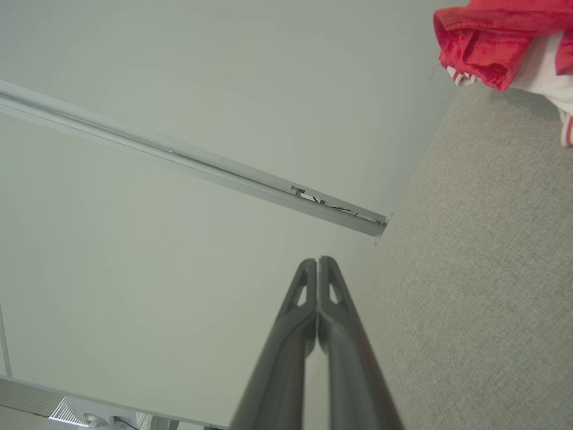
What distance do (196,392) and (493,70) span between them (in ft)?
4.148

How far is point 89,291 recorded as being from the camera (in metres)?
0.955

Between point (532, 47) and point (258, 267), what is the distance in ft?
2.524

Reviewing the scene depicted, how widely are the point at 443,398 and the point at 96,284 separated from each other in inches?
40.56

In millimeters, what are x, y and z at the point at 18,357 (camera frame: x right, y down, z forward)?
(-874, 463, 960)

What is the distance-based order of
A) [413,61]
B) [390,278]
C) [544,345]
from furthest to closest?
[413,61], [390,278], [544,345]

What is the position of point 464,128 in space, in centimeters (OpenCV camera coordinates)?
(19.8, -9.8, 31.8)

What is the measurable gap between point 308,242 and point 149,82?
540 mm

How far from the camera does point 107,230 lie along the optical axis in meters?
0.869

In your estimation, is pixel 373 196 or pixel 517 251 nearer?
pixel 517 251

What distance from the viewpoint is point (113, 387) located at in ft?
3.487

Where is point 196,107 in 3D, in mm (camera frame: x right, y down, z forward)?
(-209, -248, 722)

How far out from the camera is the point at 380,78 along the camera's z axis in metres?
0.654

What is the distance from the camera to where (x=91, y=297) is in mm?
963

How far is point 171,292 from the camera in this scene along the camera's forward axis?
36.37 inches

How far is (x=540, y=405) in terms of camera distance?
0.134 metres

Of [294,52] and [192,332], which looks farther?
[192,332]

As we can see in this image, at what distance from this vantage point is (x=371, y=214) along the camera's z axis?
772 millimetres

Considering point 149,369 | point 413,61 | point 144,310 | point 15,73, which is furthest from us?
point 149,369

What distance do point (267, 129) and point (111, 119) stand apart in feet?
1.227

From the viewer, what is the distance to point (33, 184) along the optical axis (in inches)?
33.24

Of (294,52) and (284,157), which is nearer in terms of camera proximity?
(294,52)

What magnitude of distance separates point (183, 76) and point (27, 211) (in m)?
0.613
